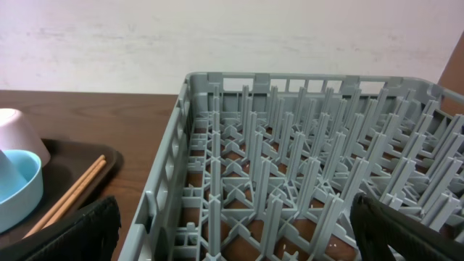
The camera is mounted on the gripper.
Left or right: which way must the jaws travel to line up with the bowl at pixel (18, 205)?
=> Left, that's it.
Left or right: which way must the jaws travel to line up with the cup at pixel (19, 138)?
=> Left, that's it.
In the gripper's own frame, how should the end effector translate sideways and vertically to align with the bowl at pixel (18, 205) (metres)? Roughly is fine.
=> Move 0.23 metres left and 0.11 metres down.
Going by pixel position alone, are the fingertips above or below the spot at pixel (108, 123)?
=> In the photo, the fingertips are below the spot at pixel (108, 123).
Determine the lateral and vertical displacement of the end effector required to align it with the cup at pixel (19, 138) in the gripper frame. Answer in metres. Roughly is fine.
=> Go 0.28 metres left and 0.07 metres down.
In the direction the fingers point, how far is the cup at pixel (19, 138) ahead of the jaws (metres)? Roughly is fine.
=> About 0.21 metres.
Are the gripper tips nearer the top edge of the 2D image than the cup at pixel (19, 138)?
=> No.
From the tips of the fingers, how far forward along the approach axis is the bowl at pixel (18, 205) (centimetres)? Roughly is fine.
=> 12 centimetres or so.
